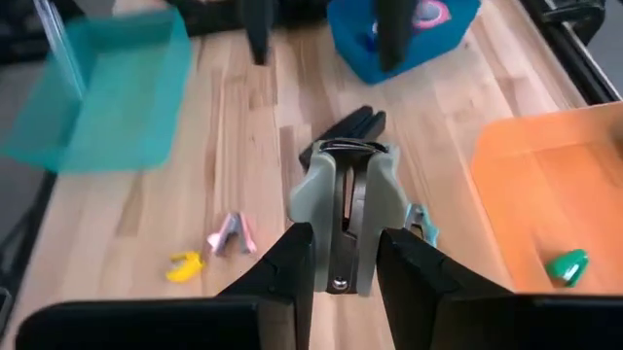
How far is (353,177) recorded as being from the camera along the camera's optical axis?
3.65 inches

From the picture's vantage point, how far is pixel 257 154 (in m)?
0.42

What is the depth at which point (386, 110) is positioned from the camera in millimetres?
436

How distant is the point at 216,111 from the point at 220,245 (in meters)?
0.22

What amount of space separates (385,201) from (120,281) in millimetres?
382

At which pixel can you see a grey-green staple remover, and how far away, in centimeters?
(346,198), 9.4 centimeters

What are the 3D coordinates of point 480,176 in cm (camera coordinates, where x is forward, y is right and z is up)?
(37.6, 19.5, 0.0)

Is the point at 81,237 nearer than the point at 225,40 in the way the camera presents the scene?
Yes

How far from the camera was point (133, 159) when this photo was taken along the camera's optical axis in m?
0.41

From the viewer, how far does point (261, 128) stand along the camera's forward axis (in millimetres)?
443

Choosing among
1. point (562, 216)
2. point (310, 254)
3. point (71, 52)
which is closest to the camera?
point (310, 254)

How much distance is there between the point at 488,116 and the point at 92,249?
530 mm

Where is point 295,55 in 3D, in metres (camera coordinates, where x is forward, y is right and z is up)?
(0.505, -0.036, 0.193)

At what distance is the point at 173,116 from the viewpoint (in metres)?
0.46

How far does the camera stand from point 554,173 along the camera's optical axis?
0.37 m

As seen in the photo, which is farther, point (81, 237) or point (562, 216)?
point (81, 237)

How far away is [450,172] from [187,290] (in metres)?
0.34

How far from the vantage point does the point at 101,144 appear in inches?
18.08
